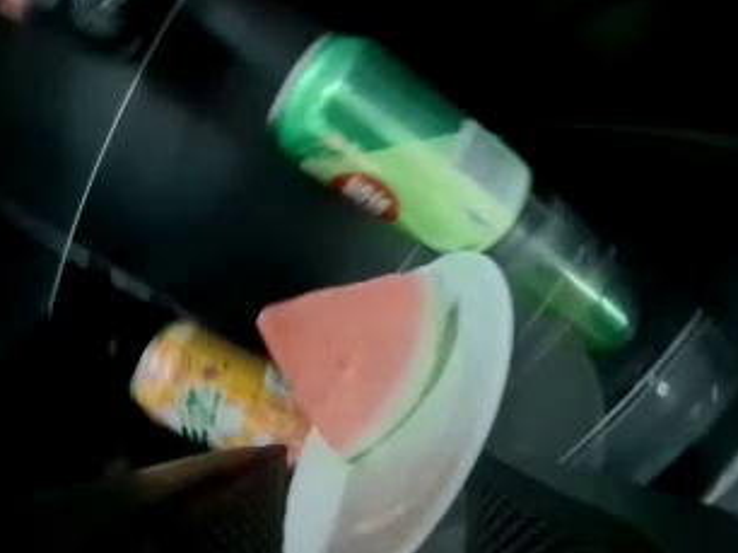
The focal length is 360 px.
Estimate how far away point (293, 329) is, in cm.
13.6
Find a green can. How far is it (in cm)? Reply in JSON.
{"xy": [350, 117], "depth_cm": 12.8}
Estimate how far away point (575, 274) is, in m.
0.167
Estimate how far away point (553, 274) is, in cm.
16.7
